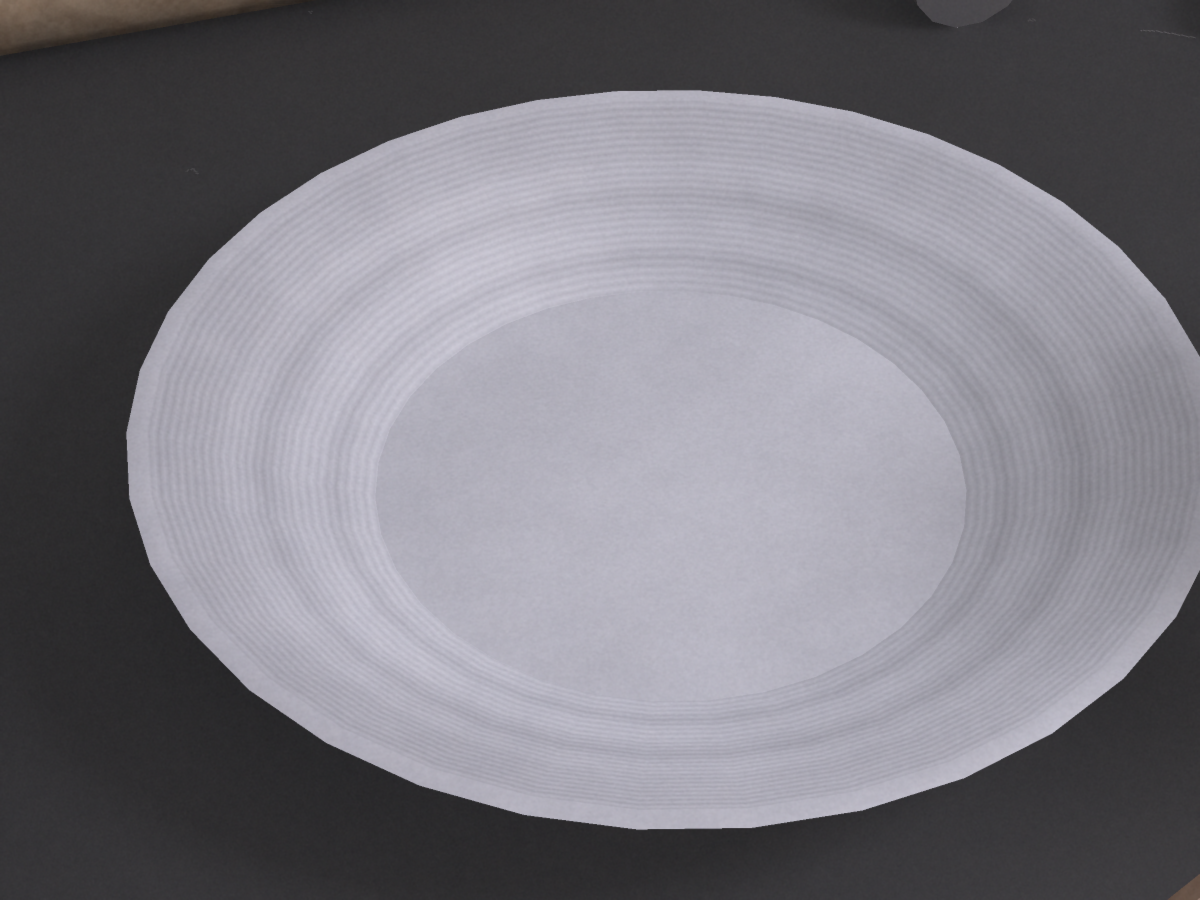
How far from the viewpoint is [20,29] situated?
0.436 m

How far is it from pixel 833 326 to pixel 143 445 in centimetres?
12.0

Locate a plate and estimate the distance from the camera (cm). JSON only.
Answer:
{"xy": [672, 459], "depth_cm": 35.4}

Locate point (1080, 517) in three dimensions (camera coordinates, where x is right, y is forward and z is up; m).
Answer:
(0.072, 0.332, -0.010)

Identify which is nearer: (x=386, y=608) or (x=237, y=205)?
(x=386, y=608)

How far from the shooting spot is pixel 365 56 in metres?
0.448

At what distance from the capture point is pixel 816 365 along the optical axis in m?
0.371

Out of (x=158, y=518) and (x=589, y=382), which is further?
(x=589, y=382)

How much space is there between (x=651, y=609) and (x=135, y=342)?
0.111 metres

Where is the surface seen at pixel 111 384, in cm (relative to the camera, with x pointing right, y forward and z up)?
(-8.3, 37.5, 1.1)

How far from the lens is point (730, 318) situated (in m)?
0.380

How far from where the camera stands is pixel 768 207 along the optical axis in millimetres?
390

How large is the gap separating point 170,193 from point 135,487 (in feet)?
0.344

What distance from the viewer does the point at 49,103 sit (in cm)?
43.7

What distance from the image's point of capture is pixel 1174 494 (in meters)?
0.325

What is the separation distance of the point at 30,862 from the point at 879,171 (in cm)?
18.6

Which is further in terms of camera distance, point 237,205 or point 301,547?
point 237,205

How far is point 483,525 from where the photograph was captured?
34.4 cm
